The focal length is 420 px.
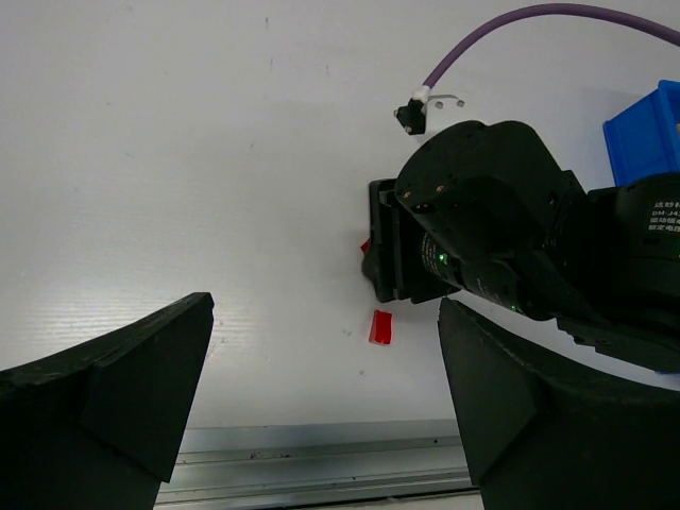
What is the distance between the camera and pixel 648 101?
1.645 feet

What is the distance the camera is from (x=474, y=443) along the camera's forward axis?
0.357 feet

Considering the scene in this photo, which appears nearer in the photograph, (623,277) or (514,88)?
(623,277)

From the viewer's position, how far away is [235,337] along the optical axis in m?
0.37

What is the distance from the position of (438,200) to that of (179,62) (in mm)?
361

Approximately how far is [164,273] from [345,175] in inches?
8.08

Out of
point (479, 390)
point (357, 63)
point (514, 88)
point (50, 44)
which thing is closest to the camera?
point (479, 390)

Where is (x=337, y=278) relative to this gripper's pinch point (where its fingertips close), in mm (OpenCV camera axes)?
(3, 3, 263)

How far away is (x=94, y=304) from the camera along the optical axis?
1.153 ft

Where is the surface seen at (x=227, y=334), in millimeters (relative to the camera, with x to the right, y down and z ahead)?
(-100, 67, 373)

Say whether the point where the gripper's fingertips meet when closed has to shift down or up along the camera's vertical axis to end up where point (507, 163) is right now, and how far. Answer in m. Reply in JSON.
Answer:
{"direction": "up", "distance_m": 0.058}

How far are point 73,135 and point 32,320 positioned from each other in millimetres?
171

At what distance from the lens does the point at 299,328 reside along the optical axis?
391 millimetres

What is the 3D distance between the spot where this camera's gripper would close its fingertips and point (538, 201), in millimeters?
112

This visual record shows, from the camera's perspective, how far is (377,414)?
15.34 inches

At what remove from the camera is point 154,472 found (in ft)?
0.35

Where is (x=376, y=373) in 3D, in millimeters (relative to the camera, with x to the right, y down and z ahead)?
(35, 110, 399)

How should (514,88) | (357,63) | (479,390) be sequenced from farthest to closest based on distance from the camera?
1. (514,88)
2. (357,63)
3. (479,390)

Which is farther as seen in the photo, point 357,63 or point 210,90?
point 357,63

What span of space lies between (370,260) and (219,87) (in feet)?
0.79

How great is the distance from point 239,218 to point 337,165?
0.391ft

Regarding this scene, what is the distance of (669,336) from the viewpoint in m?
0.17

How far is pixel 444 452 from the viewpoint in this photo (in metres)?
0.40

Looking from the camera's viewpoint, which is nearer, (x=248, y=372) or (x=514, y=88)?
(x=248, y=372)

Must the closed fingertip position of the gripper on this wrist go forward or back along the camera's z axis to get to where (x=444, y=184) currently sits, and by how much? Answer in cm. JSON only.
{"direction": "forward", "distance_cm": 4.3}

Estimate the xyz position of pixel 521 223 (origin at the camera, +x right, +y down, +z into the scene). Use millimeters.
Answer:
(84, -16, 192)

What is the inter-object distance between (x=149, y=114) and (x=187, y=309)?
0.35 meters
